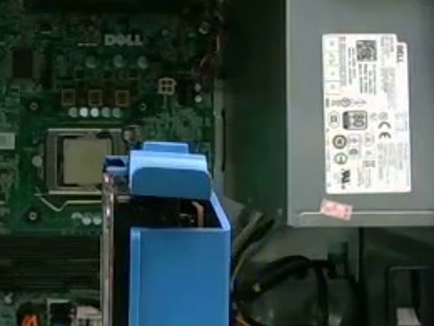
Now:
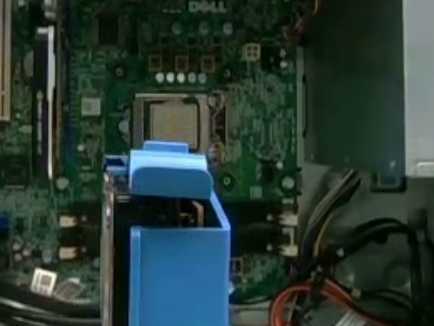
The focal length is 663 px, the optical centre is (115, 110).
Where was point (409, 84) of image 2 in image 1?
[292, 132]
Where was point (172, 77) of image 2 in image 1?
[86, 112]
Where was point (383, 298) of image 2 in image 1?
out of view
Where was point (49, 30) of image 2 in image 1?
out of view
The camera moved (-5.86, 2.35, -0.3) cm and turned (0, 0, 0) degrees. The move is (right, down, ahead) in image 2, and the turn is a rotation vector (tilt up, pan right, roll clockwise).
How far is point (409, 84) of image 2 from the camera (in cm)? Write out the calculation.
In image 1: (292, 132)
Lens distortion: small
Without the rotation = (292, 132) rotated by (0, 0, 0) degrees = (292, 132)
Disparity in x = 292 - 409 = -117 px
Pixels from centre = 292 - 115 = 177 px
Depth = (focal length * move right - pixels from centre * move ahead) / disparity = (663 * (-5.86) - 177 * (-0.3)) / (-117) = (-3885.18 - (-53.1)) / (-117) = -3832.08 / (-117) = 32.8 cm
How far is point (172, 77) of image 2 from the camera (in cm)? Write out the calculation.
In image 1: (86, 112)
Lens distortion: small
Without the rotation = (86, 112) rotated by (0, 0, 0) degrees = (86, 112)
Disparity in x = 86 - 172 = -86 px
Pixels from centre = 86 - 115 = -29 px
Depth = (focal length * move right - pixels from centre * move ahead) / disparity = (663 * (-5.86) - (-29) * (-0.3)) / (-86) = (-3885.18 - 8.7) / (-86) = -3893.88 / (-86) = 45.3 cm
